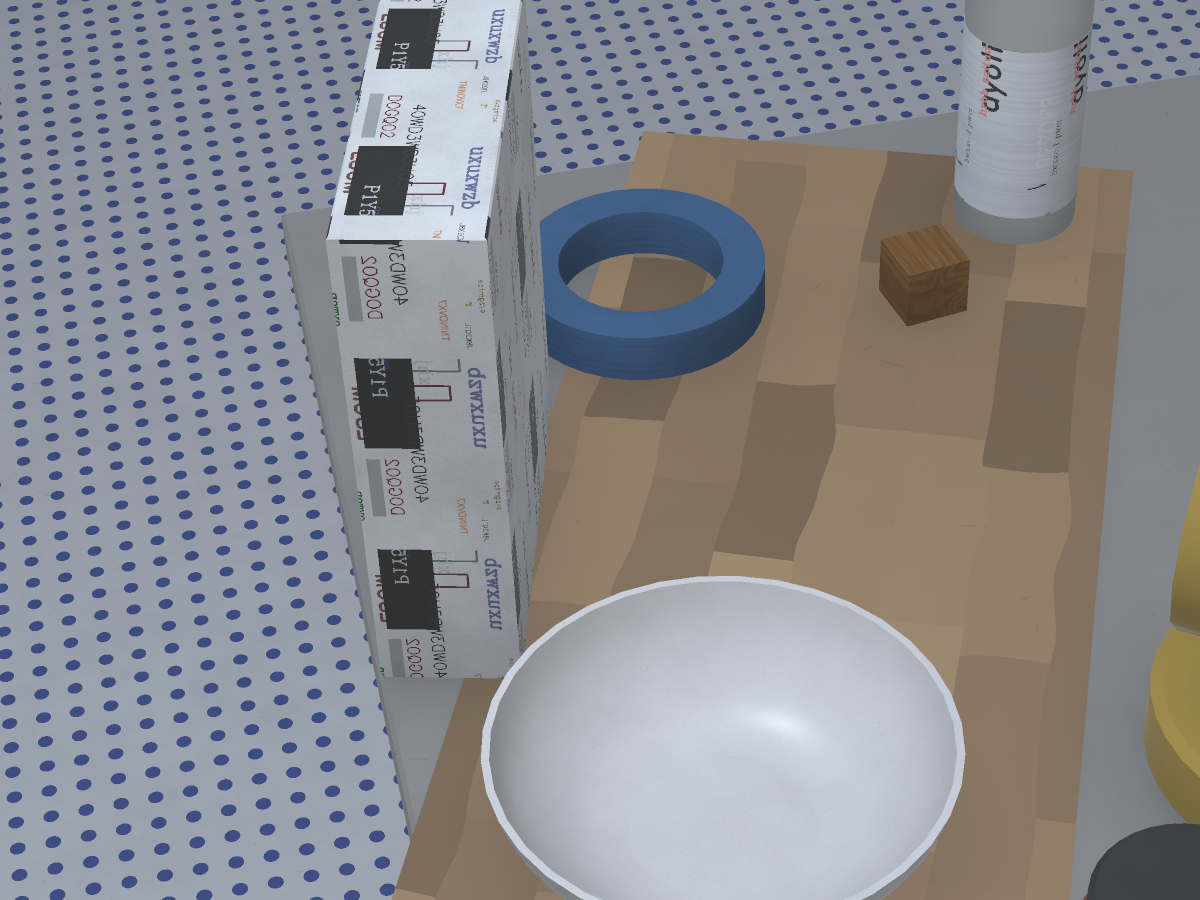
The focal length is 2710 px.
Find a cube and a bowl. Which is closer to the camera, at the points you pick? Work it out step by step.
Cube: pixel (924, 274), depth ≈ 121.9 cm
Bowl: pixel (723, 747), depth ≈ 103.7 cm
Comparison: 103.7 < 121.9
Closer: bowl
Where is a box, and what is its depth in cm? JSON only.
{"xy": [444, 333], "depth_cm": 96.1}
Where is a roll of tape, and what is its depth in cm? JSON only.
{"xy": [653, 332], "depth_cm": 120.1}
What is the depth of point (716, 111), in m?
2.90
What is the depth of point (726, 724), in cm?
104.3
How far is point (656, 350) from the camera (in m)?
1.20
